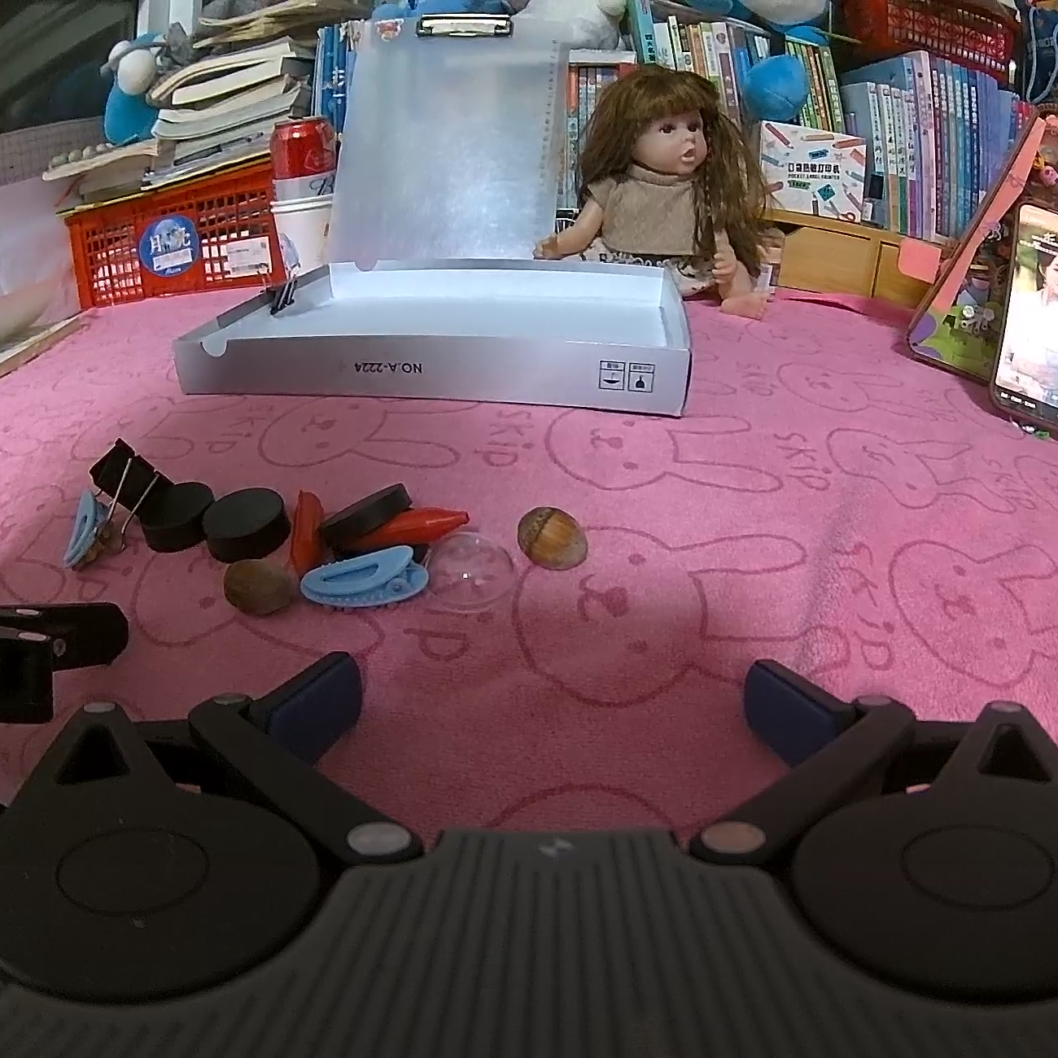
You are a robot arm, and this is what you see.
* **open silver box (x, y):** (435, 374)
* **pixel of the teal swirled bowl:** teal swirled bowl not visible
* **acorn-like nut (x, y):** (553, 536)
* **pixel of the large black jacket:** can't see any large black jacket
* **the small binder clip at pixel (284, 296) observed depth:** 42.5 cm
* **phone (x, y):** (1044, 319)
